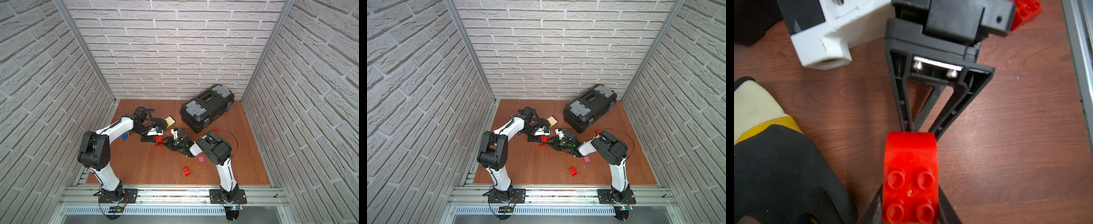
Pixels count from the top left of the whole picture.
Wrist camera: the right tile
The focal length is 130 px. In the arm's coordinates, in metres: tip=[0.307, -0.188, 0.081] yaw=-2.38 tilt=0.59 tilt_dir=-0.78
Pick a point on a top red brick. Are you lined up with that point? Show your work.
Top red brick: at (910, 164)
Going straight down, the gripper lands at: (911, 186)
Error right in the image ≈ 0.000 m
Error up in the image ≈ 0.021 m
Image right, in the arm's axes = (cos(yaw), sin(yaw)) = (cos(-2.38), sin(-2.38)) = (-0.724, -0.690)
Image up, in the arm's axes = (-sin(yaw), cos(yaw)) = (0.690, -0.724)
Move = error right × image right + error up × image up = 0.000 × (-0.724, -0.690) + 0.021 × (0.690, -0.724) = (0.014, -0.015) m
New position = tip + move = (0.307, -0.188) + (0.014, -0.015) = (0.321, -0.203) m
Length of the move = √(0.014² + (-0.015)²) = 0.021 m
Lined up (within 0.02 m)? 0.021 ≥ 0.02, so no
